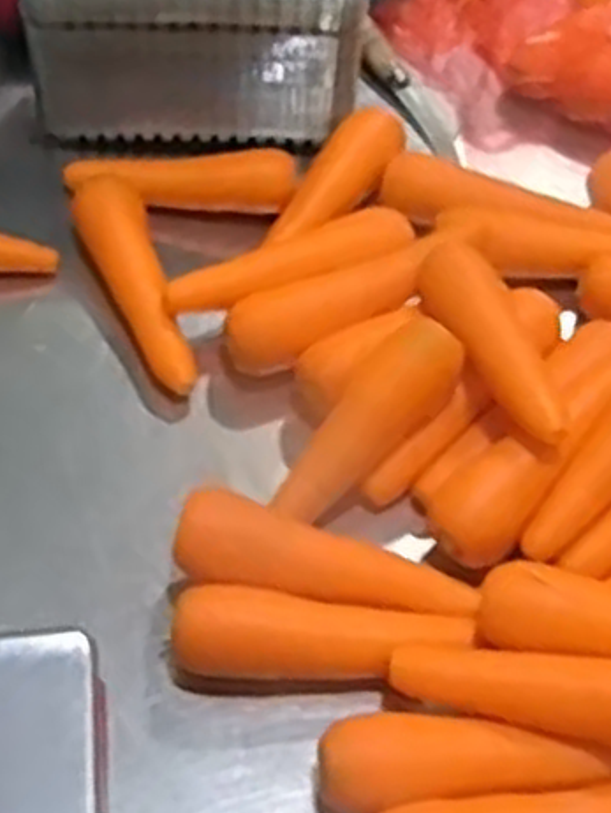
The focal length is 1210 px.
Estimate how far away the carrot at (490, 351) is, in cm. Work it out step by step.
Opposite edges: (427, 251), (564, 431)
Physical span ≈ 13.4 cm
Apparent span = sqrt((564 - 427)^2 + (431 - 251)^2) = 226 px
Depth = focal length * physical span / apparent span = 1210 * 13.4 / 226 = 71.7 cm
